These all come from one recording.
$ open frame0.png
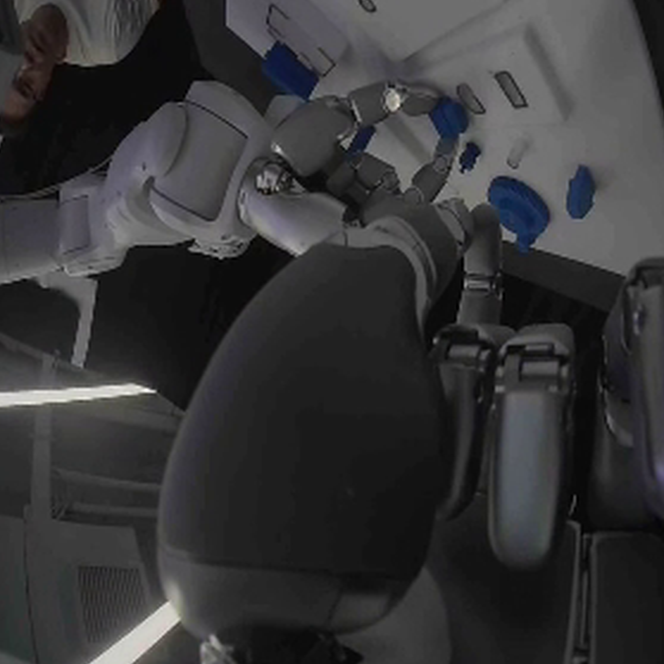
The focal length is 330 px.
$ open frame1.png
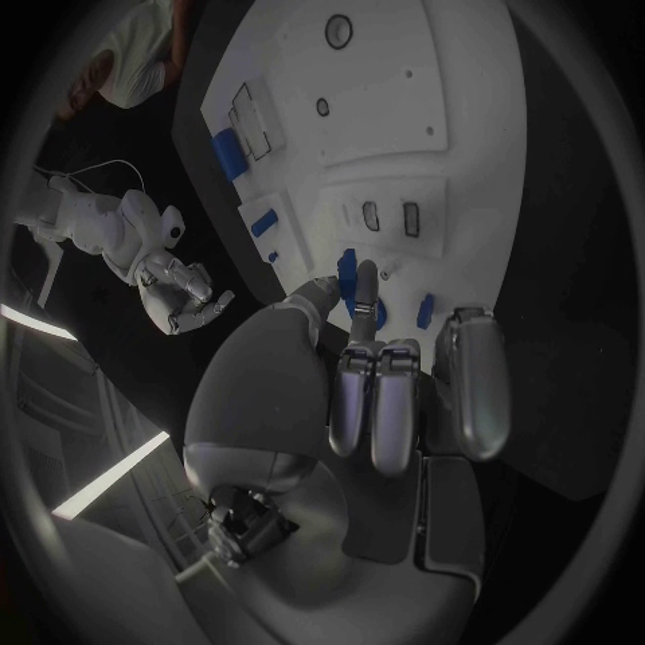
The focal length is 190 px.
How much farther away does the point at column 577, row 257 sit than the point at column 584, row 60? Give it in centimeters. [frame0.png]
About 14.3 cm
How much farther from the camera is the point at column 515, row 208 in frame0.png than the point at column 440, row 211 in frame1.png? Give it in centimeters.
12.7 cm
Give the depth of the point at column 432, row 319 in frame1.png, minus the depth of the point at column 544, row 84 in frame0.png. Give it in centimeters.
5.5 cm
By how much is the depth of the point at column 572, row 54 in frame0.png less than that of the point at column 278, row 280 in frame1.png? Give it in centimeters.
30.2 cm
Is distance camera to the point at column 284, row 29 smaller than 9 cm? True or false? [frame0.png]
False
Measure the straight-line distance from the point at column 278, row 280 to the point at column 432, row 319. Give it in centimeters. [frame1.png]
About 32.0 cm
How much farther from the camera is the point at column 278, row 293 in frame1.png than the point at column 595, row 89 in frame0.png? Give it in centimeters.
34.7 cm
